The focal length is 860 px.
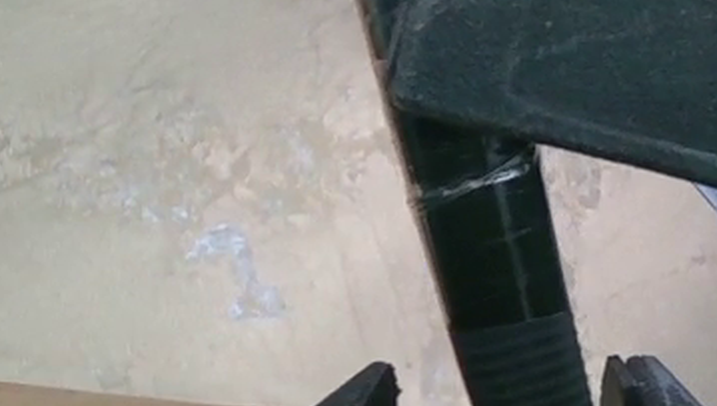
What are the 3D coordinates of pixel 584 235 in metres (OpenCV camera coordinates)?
(0.155, 0.022, 0.575)

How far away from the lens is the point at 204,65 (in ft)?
1.697

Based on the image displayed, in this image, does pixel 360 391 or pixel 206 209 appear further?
pixel 206 209

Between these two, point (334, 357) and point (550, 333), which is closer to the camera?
point (550, 333)

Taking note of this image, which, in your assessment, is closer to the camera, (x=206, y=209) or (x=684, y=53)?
(x=684, y=53)

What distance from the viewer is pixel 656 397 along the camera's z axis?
0.383 feet

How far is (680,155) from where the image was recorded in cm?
9.6

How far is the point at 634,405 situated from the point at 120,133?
395 mm

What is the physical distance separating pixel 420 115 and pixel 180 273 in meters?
0.367

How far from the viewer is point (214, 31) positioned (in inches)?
20.92

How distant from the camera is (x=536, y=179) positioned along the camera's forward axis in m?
0.107

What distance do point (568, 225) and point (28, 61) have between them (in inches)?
12.91

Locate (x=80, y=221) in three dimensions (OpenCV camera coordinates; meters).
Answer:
(-0.127, 0.009, 0.446)

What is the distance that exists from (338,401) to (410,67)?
5.3cm

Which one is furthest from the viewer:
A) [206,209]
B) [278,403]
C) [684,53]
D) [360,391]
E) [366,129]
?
[366,129]

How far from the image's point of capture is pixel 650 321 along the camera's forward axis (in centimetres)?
56.1

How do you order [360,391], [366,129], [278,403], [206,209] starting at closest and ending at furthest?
[360,391] < [278,403] < [206,209] < [366,129]

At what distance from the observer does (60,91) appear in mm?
474

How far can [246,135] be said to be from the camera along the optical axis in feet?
1.659

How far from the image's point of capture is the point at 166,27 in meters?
0.520

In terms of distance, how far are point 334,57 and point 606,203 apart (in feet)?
0.702

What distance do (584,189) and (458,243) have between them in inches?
20.07

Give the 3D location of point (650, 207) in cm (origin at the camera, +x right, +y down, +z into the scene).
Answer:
(21.7, 0.3, 61.7)
